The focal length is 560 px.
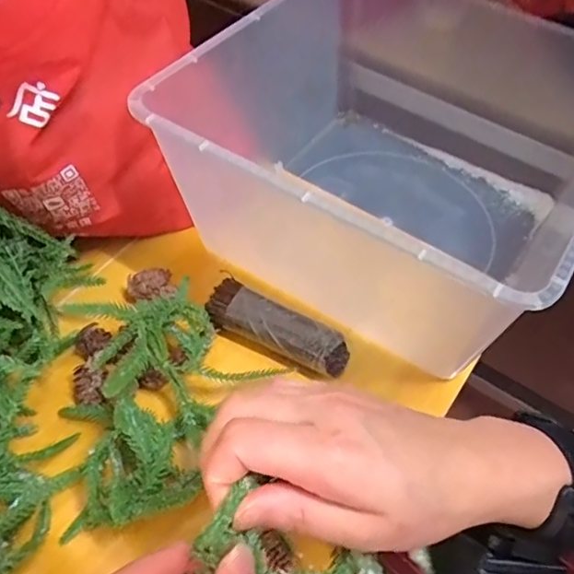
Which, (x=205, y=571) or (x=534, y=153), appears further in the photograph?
(x=534, y=153)

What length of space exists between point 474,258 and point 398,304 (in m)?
0.118

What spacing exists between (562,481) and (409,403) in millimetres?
175

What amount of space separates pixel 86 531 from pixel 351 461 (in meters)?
0.226

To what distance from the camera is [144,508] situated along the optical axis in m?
0.330

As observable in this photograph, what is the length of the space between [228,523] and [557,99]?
48.2 centimetres

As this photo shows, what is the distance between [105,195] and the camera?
42.4 cm

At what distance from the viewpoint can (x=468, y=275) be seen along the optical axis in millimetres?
288

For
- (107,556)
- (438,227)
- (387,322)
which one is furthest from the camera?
(438,227)

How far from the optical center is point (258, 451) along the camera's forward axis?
207mm

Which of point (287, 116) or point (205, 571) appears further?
point (287, 116)

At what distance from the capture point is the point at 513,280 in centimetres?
47.2

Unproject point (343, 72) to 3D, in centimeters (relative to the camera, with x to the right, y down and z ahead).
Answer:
(6.0, -22.6, 59.6)

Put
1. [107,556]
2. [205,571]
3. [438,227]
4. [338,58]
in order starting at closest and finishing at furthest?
[205,571] → [107,556] → [438,227] → [338,58]

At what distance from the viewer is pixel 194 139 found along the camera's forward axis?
0.354 m

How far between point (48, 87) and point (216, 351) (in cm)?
21.0

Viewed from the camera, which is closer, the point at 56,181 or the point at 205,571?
the point at 205,571

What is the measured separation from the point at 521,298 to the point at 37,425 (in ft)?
1.078

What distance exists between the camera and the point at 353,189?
0.541 m

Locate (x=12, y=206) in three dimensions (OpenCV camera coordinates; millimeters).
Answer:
(-183, -53, 390)

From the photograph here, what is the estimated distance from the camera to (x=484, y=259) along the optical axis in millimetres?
486

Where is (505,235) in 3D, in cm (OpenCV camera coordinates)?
(20.1, -4.7, 50.2)

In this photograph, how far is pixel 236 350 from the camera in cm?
43.5
